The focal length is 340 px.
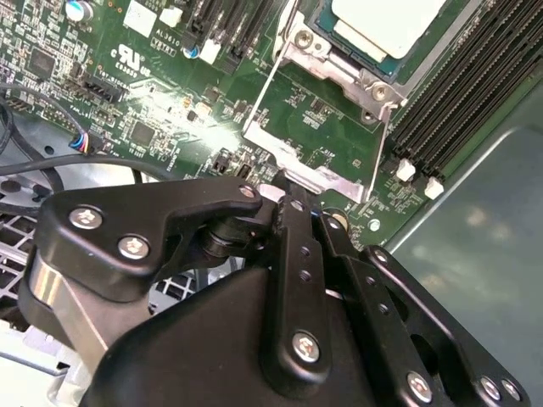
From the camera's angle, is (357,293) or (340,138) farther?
(340,138)

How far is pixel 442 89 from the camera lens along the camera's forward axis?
17.2 centimetres

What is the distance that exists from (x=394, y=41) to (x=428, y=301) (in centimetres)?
11.9

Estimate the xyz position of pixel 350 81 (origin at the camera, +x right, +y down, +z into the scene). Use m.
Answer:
(0.041, -0.061, 0.170)

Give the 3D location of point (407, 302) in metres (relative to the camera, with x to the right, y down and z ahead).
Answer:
(0.043, 0.032, 0.105)

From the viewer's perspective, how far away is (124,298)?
0.222 feet

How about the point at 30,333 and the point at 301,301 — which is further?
the point at 30,333

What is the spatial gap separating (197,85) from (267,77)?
0.04 metres

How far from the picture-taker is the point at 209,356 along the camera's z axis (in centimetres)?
6.0

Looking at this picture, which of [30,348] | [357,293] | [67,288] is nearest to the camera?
[67,288]

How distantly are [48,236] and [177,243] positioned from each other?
36 millimetres

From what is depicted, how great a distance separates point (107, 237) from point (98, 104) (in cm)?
14.1

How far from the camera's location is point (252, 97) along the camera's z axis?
17.7cm

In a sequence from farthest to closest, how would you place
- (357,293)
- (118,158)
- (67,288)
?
(118,158) → (357,293) → (67,288)

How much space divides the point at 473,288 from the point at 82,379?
0.22 metres

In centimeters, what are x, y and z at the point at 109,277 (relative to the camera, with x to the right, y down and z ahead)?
(-3.1, 1.5, 6.5)

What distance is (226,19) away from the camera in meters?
0.16

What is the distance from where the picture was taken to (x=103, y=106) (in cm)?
18.1

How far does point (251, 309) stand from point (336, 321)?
0.076ft

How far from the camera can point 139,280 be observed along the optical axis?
0.07 metres

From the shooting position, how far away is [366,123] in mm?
182

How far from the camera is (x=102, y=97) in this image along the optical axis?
172 millimetres

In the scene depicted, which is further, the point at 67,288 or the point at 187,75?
the point at 187,75
